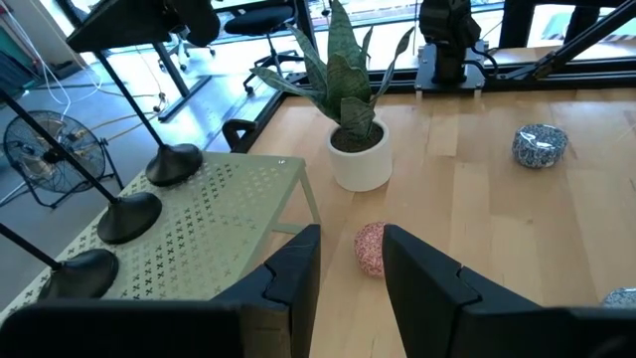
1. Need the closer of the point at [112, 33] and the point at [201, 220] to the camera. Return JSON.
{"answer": "point at [112, 33]"}
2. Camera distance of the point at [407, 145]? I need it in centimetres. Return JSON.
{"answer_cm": 55.3}
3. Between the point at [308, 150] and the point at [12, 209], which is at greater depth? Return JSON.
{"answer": "point at [12, 209]"}
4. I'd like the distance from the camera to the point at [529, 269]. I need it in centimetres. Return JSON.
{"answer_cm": 35.8}
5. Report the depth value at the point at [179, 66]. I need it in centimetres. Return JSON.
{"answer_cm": 360.2}
